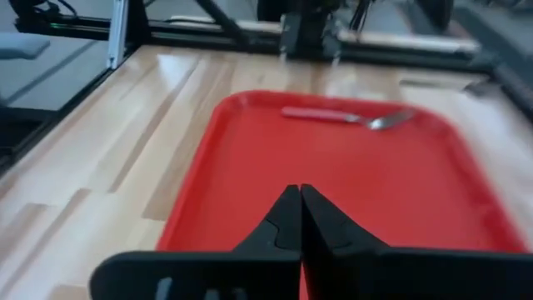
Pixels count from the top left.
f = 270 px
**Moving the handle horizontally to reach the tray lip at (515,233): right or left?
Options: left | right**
right

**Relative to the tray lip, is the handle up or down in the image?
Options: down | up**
up

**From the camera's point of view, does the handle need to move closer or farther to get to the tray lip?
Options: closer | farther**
closer

